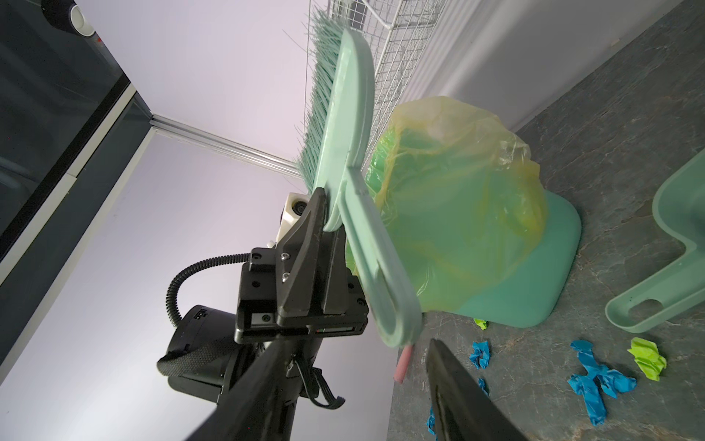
- Which object has the greater depth, the mint brush located at <347, 114> or the green bag located at <476, 210>?
- The green bag sits farther back.
- what is distance of the surface at <552, 249> to the camera
- Approximately 29.5 cm.
- checking depth order, the surface at <433, 86> or the surface at <152, 208> nearer the camera?
- The surface at <433, 86>, I think.
